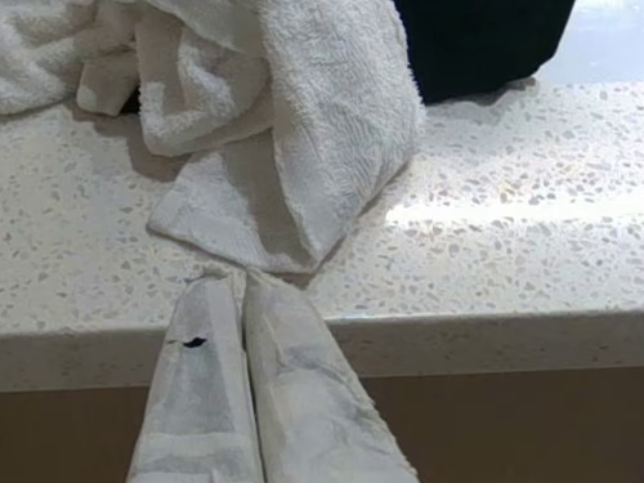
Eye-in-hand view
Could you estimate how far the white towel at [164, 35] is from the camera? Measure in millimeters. I'd estimate 335 millimeters.
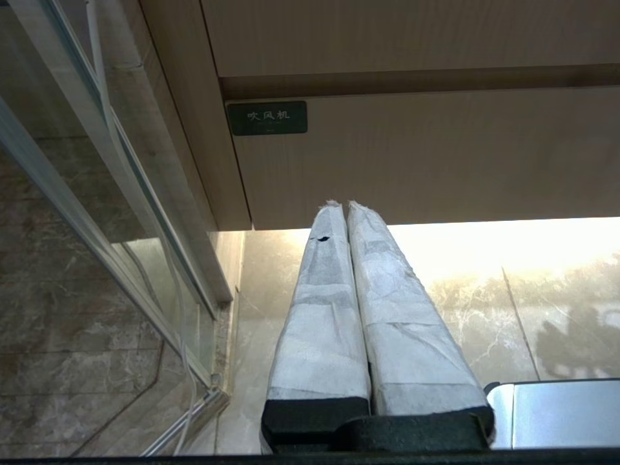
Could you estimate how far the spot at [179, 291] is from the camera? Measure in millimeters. I'd estimate 622 millimeters.
